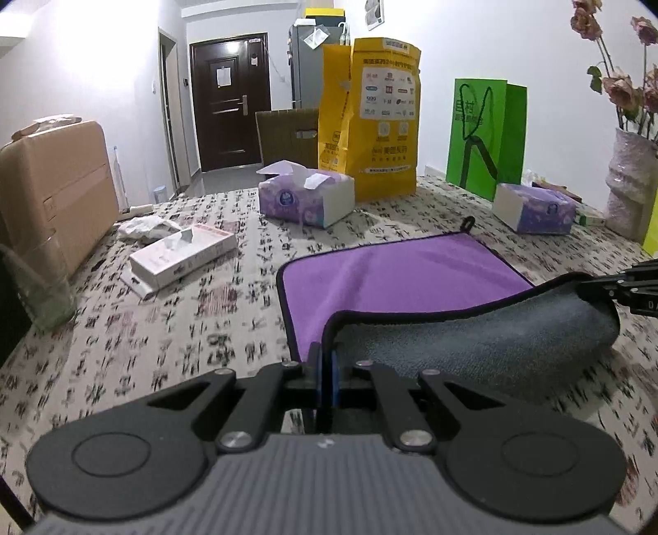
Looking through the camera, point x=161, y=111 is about 266.7 centimeters away.
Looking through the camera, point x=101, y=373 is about 21.5 centimeters away.
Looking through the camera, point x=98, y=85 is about 170.9 centimeters away.
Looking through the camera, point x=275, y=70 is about 374.7 centimeters away.
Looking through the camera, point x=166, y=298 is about 31.5 centimeters away.
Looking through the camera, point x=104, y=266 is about 38.5 centimeters away.
